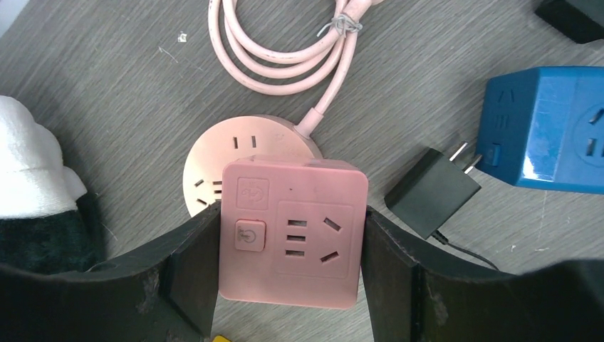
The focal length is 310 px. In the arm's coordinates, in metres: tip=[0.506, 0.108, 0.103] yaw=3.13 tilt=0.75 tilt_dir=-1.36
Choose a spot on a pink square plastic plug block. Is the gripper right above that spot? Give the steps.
Pink square plastic plug block: at (292, 216)
Going straight down, the gripper lands at: (292, 212)
Gap right in the image ~ 0.006 m
Gap up in the image ~ 0.005 m
Image right, in the arm's axes = (cos(yaw), sin(yaw)) = (cos(3.13), sin(3.13)) = (-1.000, 0.012)
Image up, in the arm's axes = (-sin(yaw), cos(yaw)) = (-0.012, -1.000)
Move = gap right * image right + gap up * image up = 0.006 * (-1.000, 0.012) + 0.005 * (-0.012, -1.000) = (-0.006, -0.005) m
Goal = tip + move = (0.506, 0.108) + (-0.006, -0.005) = (0.500, 0.103) m
Distance to move = sqrt((-0.006)**2 + (-0.005)**2) = 0.008 m
Lined up (within 0.02 m)? 0.008 < 0.02, so yes
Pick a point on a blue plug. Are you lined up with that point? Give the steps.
Blue plug: at (540, 147)
Going straight down, the gripper lands at: (292, 212)
Gap right in the image ~ 0.117 m
Gap up in the image ~ 0.031 m
Image right, in the arm's axes = (cos(yaw), sin(yaw)) = (cos(3.13), sin(3.13)) = (-1.000, 0.012)
Image up, in the arm's axes = (-sin(yaw), cos(yaw)) = (-0.012, -1.000)
Move = gap right * image right + gap up * image up = 0.117 * (-1.000, 0.012) + 0.031 * (-0.012, -1.000) = (-0.117, -0.030) m
Goal = tip + move = (0.506, 0.108) + (-0.117, -0.030) = (0.389, 0.078) m
Distance to move = sqrt((-0.117)**2 + (-0.030)**2) = 0.121 m
Lined up (within 0.02 m)? 0.121 >= 0.02, so no
